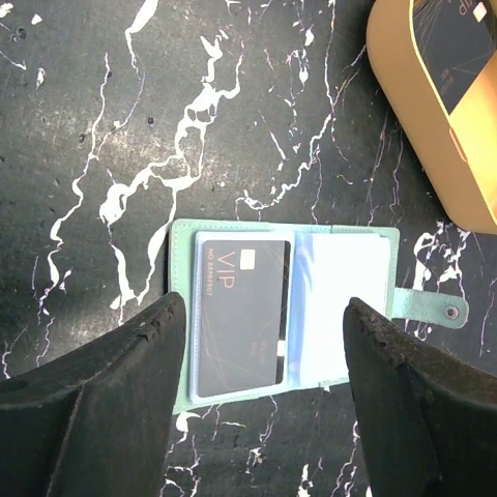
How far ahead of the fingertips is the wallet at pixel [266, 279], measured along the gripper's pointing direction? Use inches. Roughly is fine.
Looks like 3 in.
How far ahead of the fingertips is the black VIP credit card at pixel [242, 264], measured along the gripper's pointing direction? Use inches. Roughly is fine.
Looks like 3 in.
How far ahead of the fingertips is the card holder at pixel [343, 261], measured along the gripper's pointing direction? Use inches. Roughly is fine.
Looks like 4 in.
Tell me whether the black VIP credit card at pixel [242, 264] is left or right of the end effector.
left
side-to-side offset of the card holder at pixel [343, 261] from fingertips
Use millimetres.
Around 48 mm to the right.
